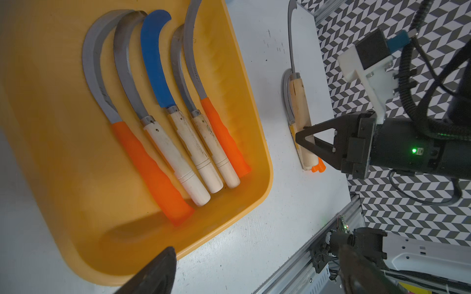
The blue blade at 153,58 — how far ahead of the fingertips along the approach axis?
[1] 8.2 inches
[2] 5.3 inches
[1]
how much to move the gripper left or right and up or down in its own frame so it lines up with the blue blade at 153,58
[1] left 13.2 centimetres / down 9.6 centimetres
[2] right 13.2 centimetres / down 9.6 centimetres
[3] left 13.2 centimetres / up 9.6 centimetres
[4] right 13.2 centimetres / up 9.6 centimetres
[3]
